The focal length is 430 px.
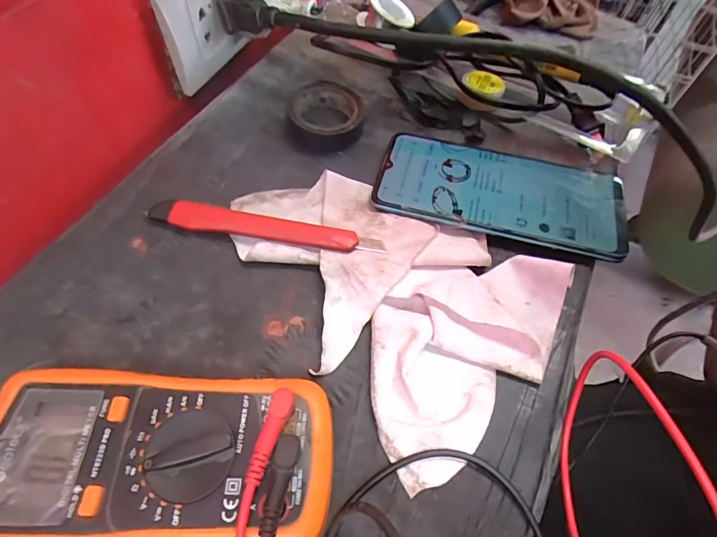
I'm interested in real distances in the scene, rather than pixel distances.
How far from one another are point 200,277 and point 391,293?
0.364 ft

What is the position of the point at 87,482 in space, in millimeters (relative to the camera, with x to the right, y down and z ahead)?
(-105, 83, 165)

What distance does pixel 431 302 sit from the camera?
0.233m

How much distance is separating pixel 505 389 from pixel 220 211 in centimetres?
19.5

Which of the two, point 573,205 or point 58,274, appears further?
point 573,205

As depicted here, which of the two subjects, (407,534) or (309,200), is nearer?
(407,534)

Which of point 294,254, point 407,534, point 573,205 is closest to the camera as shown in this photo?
point 407,534

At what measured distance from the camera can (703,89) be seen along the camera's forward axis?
773 millimetres

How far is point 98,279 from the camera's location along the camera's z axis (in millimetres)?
242

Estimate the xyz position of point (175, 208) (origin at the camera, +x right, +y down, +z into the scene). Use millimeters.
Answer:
(-114, -37, 264)

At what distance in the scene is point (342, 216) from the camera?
273 millimetres

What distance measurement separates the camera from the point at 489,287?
0.822 feet

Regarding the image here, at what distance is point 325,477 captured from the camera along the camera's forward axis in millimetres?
175

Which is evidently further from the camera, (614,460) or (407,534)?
(614,460)

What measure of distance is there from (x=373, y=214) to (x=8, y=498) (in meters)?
0.219

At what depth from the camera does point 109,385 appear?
7.31 inches

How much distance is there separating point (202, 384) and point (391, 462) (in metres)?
0.095

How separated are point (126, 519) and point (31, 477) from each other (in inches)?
1.68

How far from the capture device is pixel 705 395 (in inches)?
13.20

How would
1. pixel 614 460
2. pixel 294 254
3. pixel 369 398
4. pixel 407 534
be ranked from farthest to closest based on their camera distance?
pixel 614 460 → pixel 294 254 → pixel 369 398 → pixel 407 534

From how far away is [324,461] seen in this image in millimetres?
178

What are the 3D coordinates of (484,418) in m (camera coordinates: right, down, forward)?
(0.062, 0.074, 0.210)

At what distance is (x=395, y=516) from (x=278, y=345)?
0.100m
